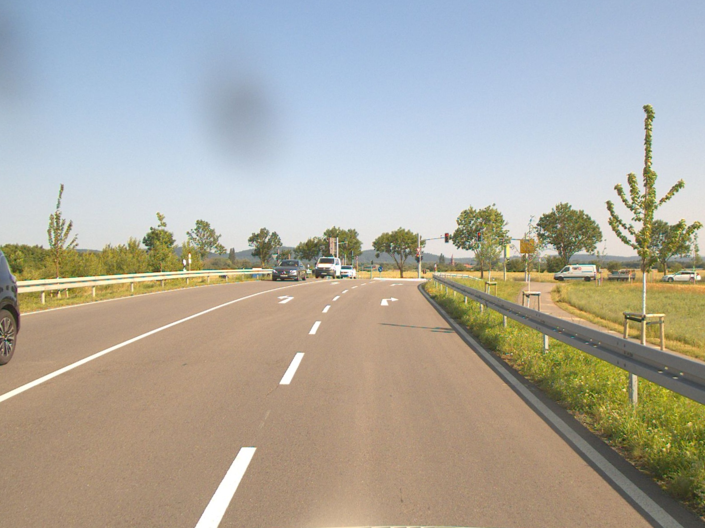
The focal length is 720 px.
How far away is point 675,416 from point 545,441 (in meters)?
1.23

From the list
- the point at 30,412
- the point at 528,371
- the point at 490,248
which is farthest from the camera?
the point at 490,248

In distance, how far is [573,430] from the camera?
6600mm

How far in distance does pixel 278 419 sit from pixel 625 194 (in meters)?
10.6

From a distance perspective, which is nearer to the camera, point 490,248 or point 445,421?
point 445,421

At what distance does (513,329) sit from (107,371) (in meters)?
8.18

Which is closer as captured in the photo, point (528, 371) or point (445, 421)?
point (445, 421)

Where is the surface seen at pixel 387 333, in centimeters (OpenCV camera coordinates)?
(75, 141, 1515)

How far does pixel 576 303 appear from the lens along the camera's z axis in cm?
5532

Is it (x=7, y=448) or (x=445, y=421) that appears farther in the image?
(x=445, y=421)

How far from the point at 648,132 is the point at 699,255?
70.5m

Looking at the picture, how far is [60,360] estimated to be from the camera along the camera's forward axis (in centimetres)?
1061

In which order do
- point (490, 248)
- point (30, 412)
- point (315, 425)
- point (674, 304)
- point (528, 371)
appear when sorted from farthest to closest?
point (674, 304) → point (490, 248) → point (528, 371) → point (30, 412) → point (315, 425)

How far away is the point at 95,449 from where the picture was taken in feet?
18.9

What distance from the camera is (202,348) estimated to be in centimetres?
1236

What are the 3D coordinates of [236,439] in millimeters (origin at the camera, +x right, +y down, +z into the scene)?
(-1004, 1452, 6281)

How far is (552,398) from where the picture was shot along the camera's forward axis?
8.26m

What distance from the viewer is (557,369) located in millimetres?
8942

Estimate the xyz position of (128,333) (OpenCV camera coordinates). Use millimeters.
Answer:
(-4434, 1320, 14342)

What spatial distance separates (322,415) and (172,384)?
247 cm

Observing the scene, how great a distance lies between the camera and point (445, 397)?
27.0 feet

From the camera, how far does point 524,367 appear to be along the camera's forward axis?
10299 millimetres

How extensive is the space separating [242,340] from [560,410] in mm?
7188
